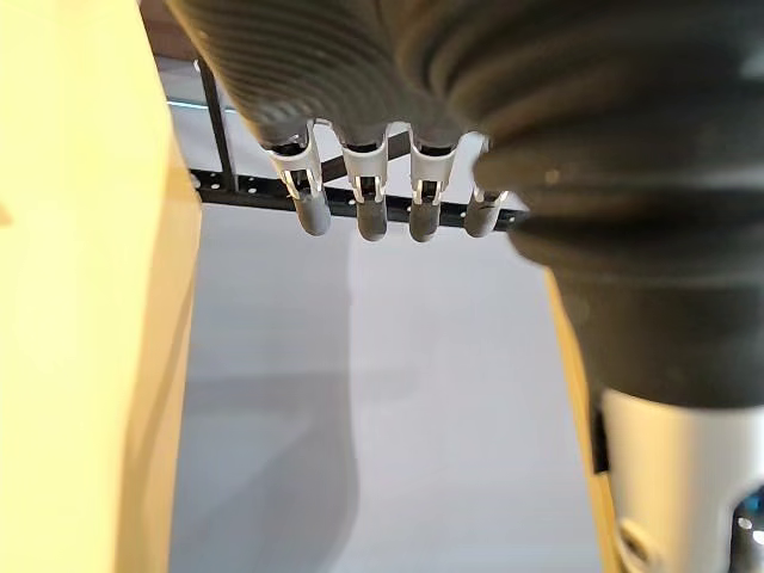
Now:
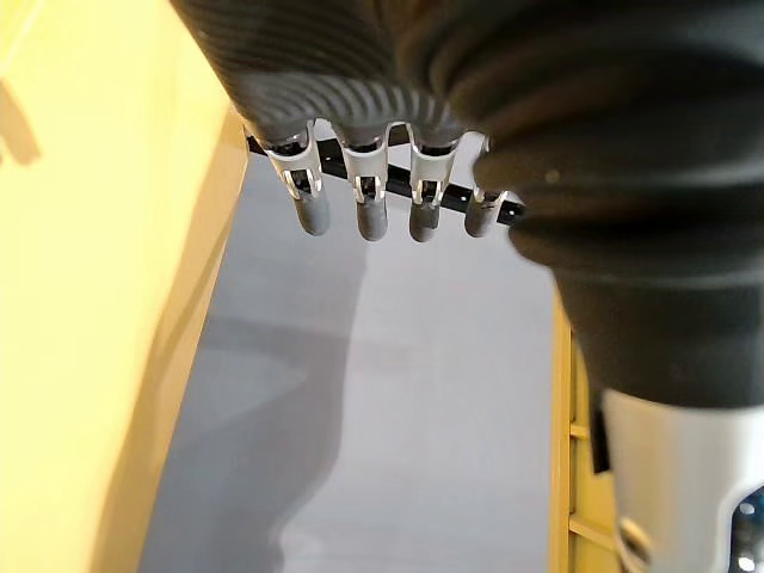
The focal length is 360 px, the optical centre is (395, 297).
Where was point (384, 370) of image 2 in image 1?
[390, 397]
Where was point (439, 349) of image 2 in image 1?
[442, 362]
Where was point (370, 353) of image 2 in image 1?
[372, 383]
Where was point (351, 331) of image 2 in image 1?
[347, 363]
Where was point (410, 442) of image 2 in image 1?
[431, 468]
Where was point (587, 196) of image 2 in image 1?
on the gripper
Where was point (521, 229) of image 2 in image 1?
on the gripper
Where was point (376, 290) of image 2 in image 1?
[365, 315]
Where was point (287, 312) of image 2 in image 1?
[274, 357]
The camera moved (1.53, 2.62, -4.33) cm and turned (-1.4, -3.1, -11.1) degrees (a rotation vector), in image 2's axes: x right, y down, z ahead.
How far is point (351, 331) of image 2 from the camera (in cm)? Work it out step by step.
Same point in image 1: (347, 363)
Lens distortion: small
Without the rotation = (347, 363) rotated by (1.4, 3.1, 11.1) degrees = (356, 345)
Shift in y = 345 − 331 = 14 px
Pixels from centre = 345 − 297 = 48 px
Depth = (focal length × move down − pixels from centre × move ahead) / shift = (360 × 2.62 − 48 × (-4.33)) / 14 = (943.2 − (-207.84)) / 14 = 1151.04 / 14 = 82.2 cm
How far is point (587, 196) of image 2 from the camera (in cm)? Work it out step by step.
Same point in image 1: it moves with the camera, so can't triangulate
Depth ≈ 5.0 cm
